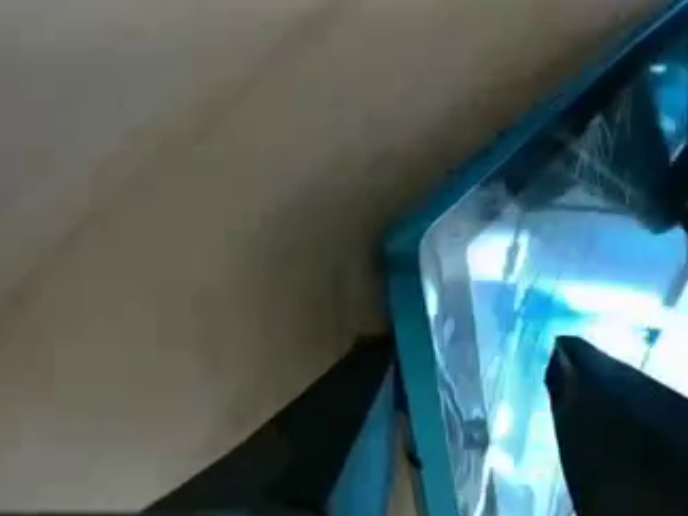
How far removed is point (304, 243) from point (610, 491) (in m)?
0.069

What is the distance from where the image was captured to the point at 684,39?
208 mm

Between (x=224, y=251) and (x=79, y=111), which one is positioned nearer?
(x=79, y=111)

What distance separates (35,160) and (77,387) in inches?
1.26

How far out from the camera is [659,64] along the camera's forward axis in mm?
195

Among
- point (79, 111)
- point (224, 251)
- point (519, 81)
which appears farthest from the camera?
point (519, 81)

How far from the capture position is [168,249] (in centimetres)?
10.8

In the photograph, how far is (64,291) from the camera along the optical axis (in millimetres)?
98

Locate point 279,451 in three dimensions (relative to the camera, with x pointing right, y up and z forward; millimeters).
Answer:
(-6, -19, 70)

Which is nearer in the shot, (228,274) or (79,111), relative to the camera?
(79,111)

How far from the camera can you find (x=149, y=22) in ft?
0.325

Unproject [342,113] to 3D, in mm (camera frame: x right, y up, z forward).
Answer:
(0, 26, 128)

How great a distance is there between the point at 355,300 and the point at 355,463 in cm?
6.9

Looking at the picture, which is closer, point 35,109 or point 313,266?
point 35,109

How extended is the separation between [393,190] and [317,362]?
0.124 feet

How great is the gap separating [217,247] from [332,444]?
52 mm

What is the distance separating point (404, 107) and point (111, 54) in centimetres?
6.1

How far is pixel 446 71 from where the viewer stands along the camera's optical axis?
14.7 cm

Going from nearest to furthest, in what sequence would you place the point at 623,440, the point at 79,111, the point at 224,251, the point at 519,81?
the point at 623,440 → the point at 79,111 → the point at 224,251 → the point at 519,81

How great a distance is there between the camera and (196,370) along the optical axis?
0.116m

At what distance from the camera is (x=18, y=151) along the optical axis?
0.296 ft

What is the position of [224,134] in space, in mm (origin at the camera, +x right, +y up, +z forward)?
(-18, 19, 111)

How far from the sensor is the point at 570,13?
178 mm
